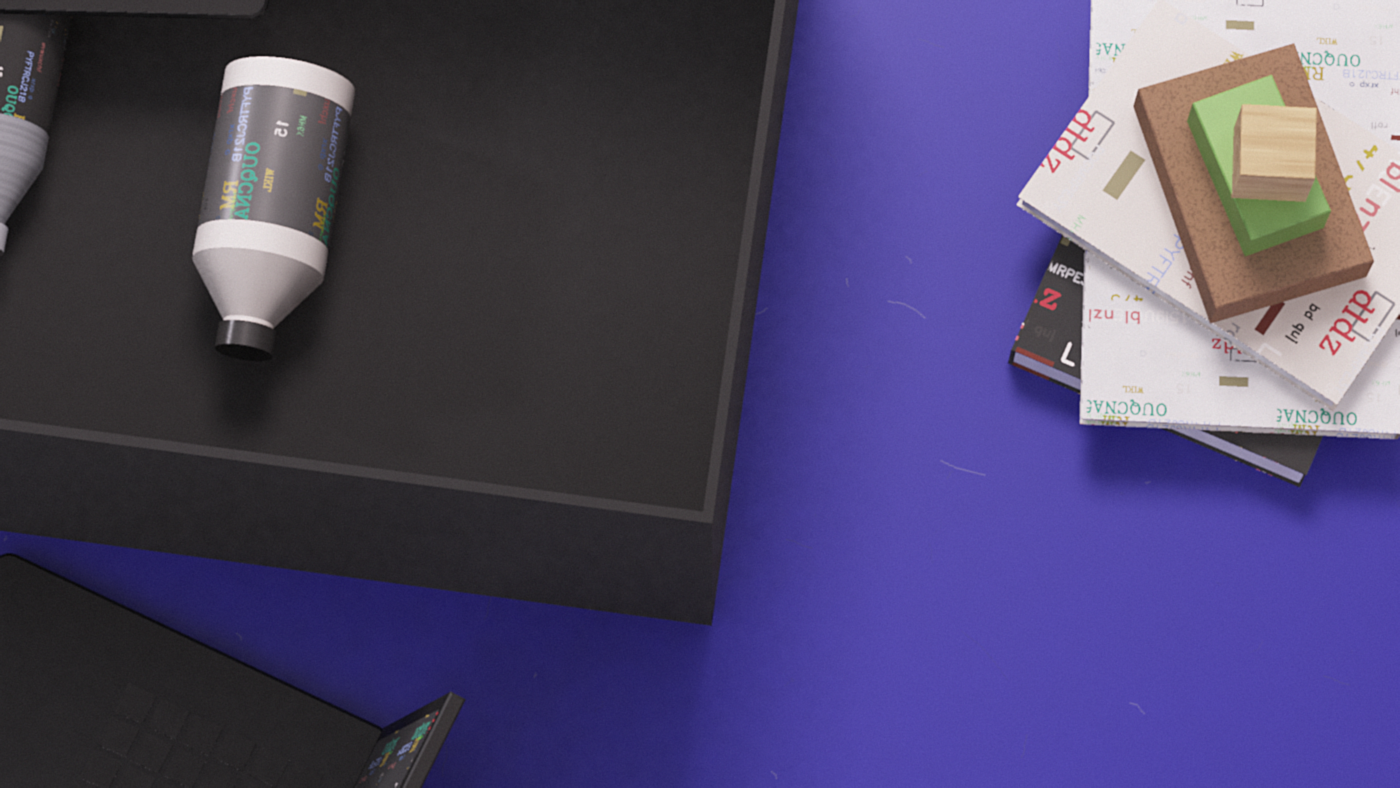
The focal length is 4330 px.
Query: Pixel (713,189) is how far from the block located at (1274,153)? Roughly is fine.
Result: 1 ft
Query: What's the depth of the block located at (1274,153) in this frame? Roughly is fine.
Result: 7 ft
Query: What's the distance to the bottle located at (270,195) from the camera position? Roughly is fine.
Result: 7 ft
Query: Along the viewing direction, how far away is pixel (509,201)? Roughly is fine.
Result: 7 ft
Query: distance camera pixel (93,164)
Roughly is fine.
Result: 8 ft
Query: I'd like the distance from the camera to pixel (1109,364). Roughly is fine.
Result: 7 ft
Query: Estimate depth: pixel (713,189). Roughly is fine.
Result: 8 ft
